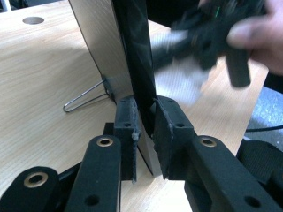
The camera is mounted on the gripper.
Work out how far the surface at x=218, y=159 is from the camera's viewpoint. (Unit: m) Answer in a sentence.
I'd say 0.064 m.
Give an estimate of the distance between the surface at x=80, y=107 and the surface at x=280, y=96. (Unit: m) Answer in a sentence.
They're about 1.584 m apart.
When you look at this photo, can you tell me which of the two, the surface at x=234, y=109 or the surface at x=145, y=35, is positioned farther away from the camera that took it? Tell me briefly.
Farther: the surface at x=234, y=109
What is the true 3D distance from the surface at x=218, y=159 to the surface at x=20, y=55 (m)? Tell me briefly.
Just about 0.388 m.
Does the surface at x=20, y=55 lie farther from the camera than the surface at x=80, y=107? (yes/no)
yes
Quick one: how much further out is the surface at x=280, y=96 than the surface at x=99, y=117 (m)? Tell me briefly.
1.169 m.
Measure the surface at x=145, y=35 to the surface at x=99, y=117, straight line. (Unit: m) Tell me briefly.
roughly 0.195 m
